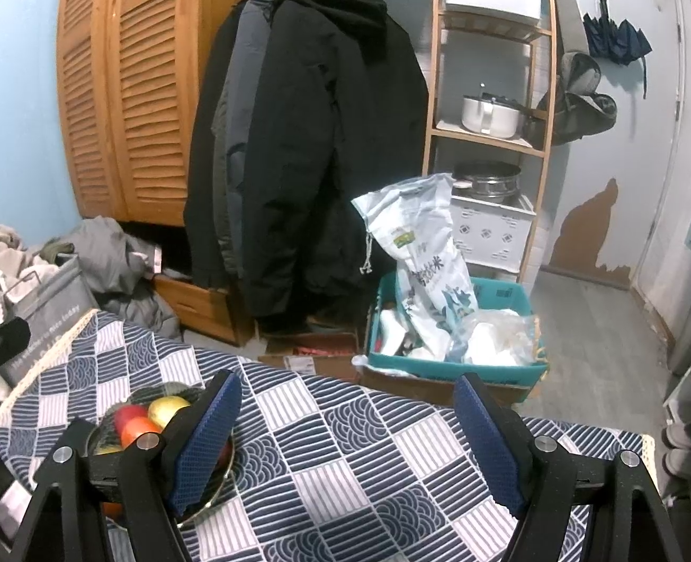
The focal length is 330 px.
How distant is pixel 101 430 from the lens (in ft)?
1.155

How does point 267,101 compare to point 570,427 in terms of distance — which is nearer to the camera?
point 570,427

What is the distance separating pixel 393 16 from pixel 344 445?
1.119 meters

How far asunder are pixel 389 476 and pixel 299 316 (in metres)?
0.662

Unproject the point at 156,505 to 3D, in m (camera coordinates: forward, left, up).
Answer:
(0.049, 0.041, -0.047)

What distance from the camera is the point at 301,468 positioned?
0.353m

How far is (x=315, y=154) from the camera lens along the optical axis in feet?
1.874

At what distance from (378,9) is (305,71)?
0.263 m

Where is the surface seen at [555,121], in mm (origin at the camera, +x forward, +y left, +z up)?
(618, -518, 402)

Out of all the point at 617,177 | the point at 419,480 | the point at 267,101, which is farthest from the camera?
the point at 617,177

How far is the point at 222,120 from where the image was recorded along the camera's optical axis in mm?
569

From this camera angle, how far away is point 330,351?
2.863 feet

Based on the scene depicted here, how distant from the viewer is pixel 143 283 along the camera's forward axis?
96.5 centimetres

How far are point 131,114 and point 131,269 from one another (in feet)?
1.509

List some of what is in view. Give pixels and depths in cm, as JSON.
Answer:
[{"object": "bowl", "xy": [110, 428], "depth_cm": 35.6}, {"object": "teal crate", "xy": [455, 357], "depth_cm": 58.8}]

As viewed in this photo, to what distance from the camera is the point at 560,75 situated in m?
0.544

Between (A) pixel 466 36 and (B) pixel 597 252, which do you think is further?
(B) pixel 597 252

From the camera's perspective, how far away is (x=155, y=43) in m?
0.548
